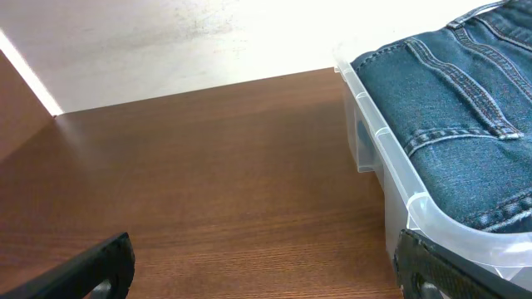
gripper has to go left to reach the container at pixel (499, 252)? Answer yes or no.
no

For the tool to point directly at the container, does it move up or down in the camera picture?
For the fingers to point right at the container, the wrist-cam view says move down.

